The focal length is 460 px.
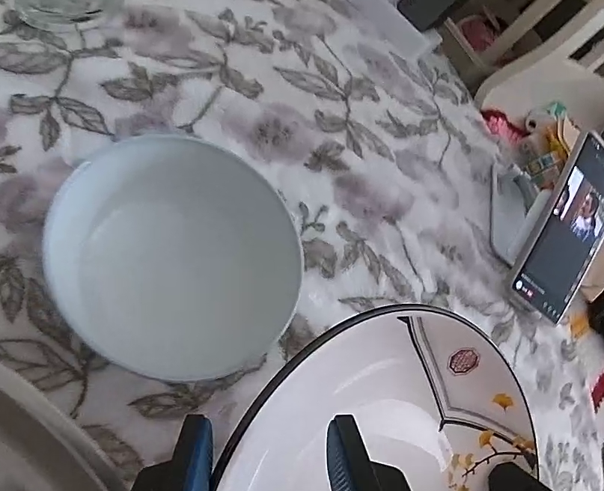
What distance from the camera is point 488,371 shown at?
0.19m

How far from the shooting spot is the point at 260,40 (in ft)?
1.11

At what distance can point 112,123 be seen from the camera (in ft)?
0.84

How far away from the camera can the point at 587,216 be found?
1.125 feet

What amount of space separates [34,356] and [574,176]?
399 millimetres

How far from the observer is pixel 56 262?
6.46 inches

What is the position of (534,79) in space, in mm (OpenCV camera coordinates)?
(256, -189, 439)

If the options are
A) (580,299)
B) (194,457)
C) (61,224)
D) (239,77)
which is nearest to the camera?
(194,457)

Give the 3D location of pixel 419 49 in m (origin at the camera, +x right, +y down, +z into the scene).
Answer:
(0.121, -0.202, 0.429)

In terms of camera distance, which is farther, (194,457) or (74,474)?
(74,474)

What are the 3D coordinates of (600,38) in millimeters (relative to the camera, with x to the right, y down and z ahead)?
(367, -267, 437)

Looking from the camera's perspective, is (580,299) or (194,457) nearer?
(194,457)

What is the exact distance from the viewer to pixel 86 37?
273mm

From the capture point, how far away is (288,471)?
0.15 meters

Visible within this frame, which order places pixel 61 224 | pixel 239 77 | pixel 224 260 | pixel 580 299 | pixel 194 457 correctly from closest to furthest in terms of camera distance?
pixel 194 457 < pixel 61 224 < pixel 224 260 < pixel 239 77 < pixel 580 299

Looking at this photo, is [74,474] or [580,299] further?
[580,299]

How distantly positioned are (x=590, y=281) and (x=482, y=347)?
1.023ft

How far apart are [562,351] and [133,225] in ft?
1.22

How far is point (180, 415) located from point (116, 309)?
6.1 cm

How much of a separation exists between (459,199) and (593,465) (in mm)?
286

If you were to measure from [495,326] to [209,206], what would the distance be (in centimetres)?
23.9

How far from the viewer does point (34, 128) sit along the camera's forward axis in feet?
0.76

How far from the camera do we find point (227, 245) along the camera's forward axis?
0.740 feet
